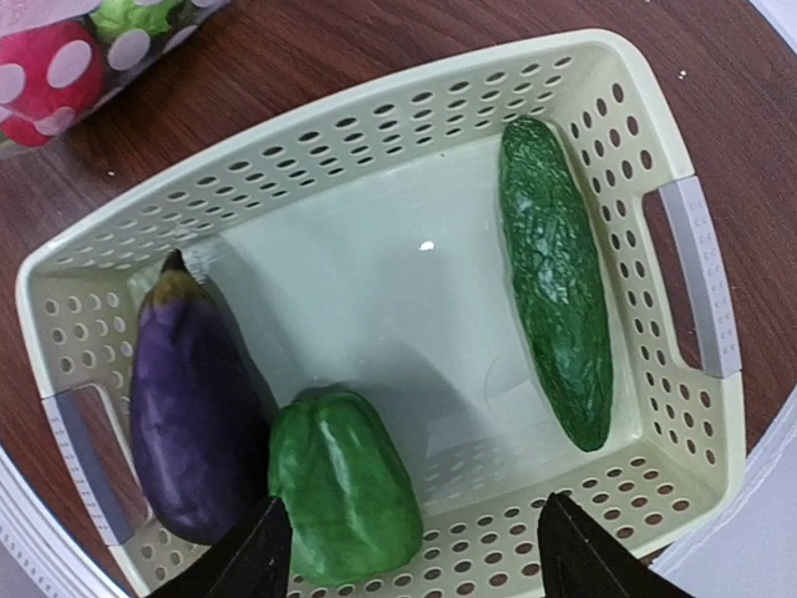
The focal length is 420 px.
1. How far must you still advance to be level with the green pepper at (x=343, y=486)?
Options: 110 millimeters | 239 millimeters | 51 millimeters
51 millimeters
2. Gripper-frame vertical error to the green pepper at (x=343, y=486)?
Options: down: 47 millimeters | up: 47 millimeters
down: 47 millimeters
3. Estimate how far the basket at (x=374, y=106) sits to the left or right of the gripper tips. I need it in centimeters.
Left: 1.3 centimeters.
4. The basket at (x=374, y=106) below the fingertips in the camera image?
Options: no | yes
no
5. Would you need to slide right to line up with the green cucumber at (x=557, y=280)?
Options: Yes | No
Yes
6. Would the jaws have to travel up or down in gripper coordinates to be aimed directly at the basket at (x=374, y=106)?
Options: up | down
up
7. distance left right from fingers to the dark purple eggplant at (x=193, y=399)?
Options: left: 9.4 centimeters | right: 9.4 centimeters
left: 9.4 centimeters
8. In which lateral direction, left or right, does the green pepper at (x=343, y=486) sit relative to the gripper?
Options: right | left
left
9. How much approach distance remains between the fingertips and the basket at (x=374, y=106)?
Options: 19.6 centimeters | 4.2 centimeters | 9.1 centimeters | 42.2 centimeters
9.1 centimeters
